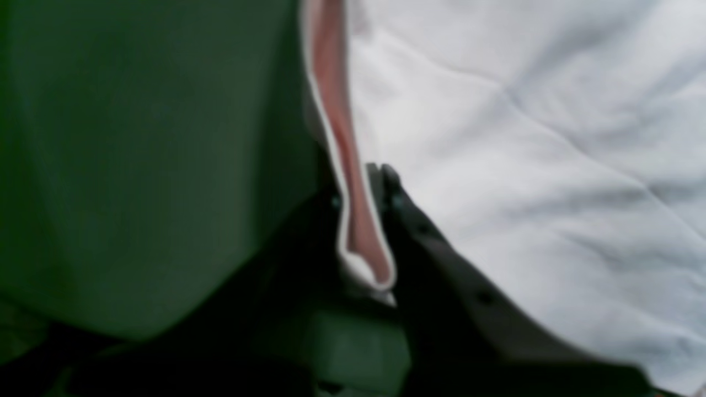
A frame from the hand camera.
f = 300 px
**What is the true 3D distance from point (250, 102) to point (637, 320)? Round it.**
Approximately 27 cm

**What's the additional depth of point (487, 256) compared with point (116, 35)? Round it.**
Approximately 5 cm

**How far back from the lens is point (48, 28)? Round it.**
Approximately 12 cm

**Where along the depth axis is point (278, 28), counting from the camera? Round it.**
Approximately 13 cm

